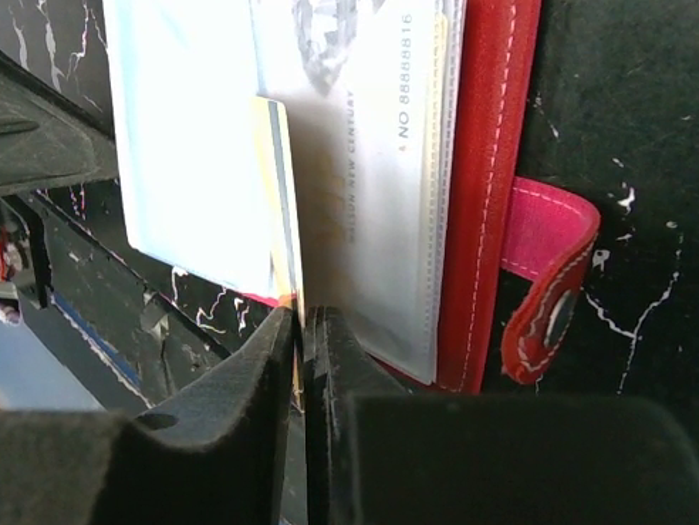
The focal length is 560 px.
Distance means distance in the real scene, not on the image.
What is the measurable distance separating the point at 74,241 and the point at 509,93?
10.51 inches

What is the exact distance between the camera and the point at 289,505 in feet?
0.78

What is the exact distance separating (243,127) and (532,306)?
0.309ft

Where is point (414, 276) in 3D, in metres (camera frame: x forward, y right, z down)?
(0.138, 0.016, 0.003)

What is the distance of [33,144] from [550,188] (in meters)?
0.18

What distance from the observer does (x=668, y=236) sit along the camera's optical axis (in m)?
0.10

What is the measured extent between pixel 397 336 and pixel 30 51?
230mm

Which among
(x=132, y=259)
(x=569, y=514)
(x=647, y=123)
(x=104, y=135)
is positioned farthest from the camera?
(x=132, y=259)

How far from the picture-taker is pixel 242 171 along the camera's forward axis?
16.6 cm

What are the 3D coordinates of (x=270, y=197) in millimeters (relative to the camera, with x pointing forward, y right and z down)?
(155, -22, -18)

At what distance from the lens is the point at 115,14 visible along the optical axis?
0.581 ft

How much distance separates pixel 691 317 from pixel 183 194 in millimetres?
149

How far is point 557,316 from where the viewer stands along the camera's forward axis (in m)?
0.12

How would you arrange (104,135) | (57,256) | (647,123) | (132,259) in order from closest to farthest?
(647,123)
(104,135)
(132,259)
(57,256)

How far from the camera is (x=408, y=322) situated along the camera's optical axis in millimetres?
144

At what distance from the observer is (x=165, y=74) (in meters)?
0.17

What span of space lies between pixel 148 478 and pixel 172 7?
6.17 inches

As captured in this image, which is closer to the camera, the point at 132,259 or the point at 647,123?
the point at 647,123

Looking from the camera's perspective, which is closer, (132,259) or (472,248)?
(472,248)

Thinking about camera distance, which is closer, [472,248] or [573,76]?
[573,76]

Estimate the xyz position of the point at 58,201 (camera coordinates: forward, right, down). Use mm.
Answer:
(292, -155, -33)

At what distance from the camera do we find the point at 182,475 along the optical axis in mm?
46

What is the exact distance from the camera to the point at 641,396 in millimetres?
119
